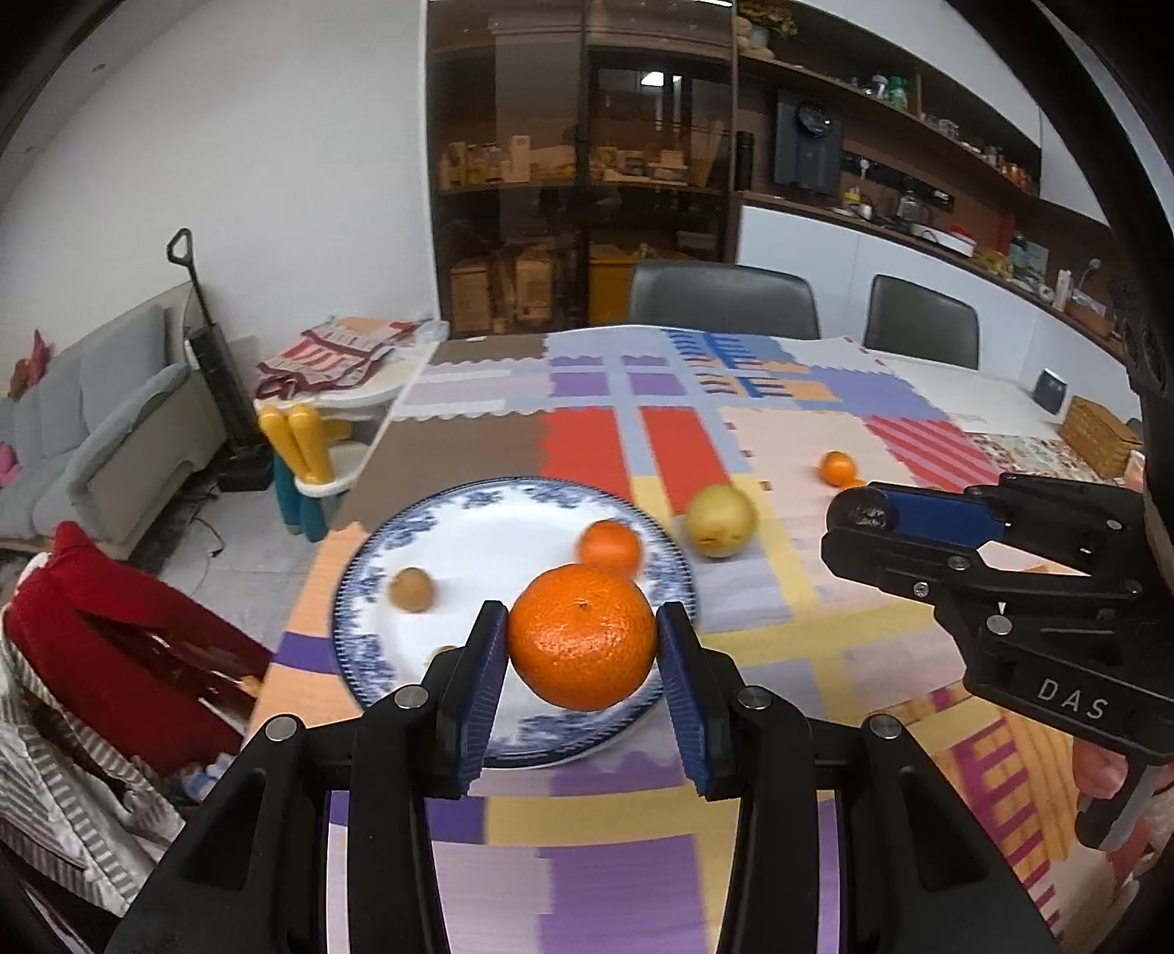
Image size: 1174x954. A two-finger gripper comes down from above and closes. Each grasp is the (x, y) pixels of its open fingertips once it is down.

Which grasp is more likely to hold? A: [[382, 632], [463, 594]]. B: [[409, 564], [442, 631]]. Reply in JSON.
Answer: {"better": "B", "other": "slips"}

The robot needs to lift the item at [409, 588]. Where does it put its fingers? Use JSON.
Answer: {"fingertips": [[375, 617], [453, 579]]}

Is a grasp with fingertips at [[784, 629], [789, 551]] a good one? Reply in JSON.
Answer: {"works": false, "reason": "misses"}

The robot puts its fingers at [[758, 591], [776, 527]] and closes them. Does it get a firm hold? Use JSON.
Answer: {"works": false, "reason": "misses"}

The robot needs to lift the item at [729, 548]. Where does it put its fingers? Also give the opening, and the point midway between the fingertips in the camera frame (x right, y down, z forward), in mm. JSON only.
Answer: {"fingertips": [[651, 528], [779, 542]], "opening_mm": 89, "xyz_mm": [89, 24, 289]}

